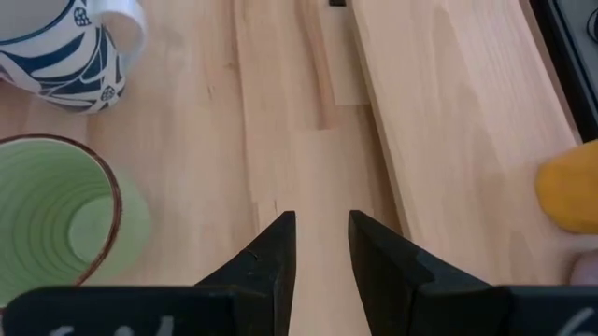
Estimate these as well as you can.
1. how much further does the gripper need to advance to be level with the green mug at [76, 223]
113 millimetres
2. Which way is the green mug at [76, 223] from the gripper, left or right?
Left
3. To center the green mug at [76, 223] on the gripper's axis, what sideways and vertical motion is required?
Left: 186 millimetres / down: 68 millimetres
